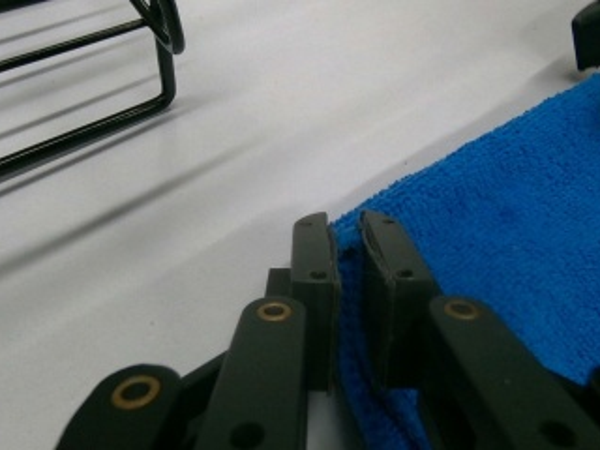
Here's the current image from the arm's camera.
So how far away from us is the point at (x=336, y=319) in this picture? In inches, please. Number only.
2.9
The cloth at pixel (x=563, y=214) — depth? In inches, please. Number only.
4.3
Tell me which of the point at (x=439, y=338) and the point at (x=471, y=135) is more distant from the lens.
point at (x=471, y=135)
